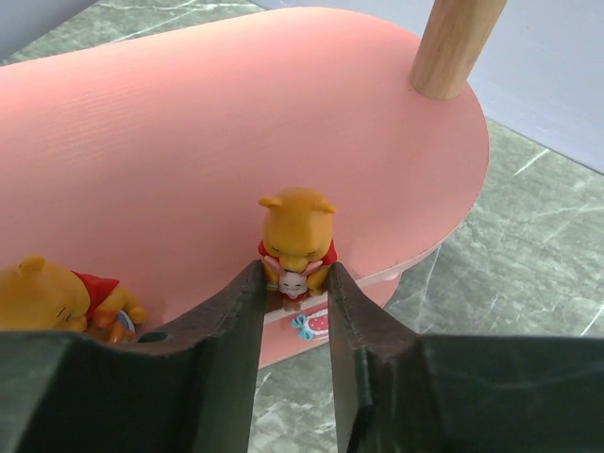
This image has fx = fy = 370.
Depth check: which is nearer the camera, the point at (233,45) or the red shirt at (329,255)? the red shirt at (329,255)
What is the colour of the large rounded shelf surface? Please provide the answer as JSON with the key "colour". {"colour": "pink"}
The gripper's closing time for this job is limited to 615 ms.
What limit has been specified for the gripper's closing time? 615 ms
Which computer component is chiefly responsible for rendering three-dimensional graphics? The graphics processing unit (GPU)
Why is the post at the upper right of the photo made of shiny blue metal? It is not; it appears to be pale wood.
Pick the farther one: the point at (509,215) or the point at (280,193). the point at (509,215)
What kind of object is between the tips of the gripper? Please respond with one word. Figurine
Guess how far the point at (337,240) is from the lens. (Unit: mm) 163 mm
